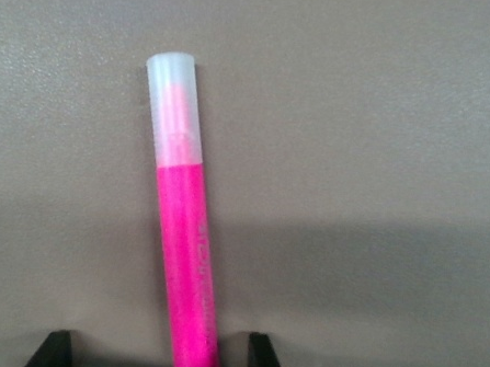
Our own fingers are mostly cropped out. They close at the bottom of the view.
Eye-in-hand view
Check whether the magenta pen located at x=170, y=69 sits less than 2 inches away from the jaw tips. No.
